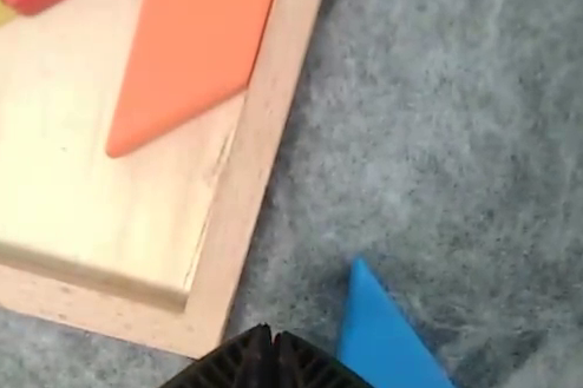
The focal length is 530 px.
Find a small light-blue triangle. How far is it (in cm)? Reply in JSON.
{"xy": [380, 348], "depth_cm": 12.8}
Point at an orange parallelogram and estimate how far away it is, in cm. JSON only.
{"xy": [197, 39], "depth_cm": 11.2}
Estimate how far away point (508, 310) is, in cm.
13.6
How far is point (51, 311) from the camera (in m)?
0.119
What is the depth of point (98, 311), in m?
0.120
